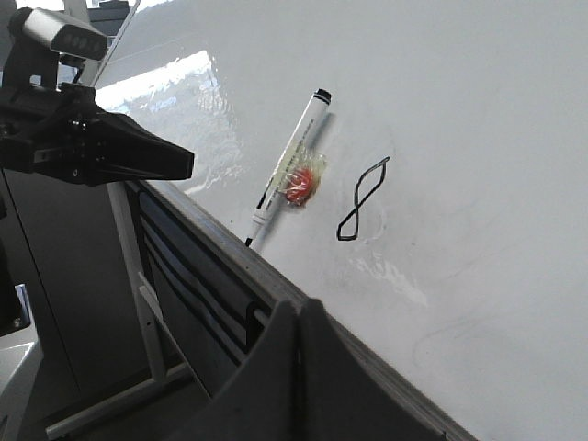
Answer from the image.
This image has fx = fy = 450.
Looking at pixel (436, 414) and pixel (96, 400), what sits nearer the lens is pixel (436, 414).
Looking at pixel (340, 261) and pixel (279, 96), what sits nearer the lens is pixel (340, 261).
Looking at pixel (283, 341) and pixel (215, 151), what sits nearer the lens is pixel (283, 341).
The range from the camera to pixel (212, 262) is 20 inches.
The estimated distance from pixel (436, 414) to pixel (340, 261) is 5 inches.
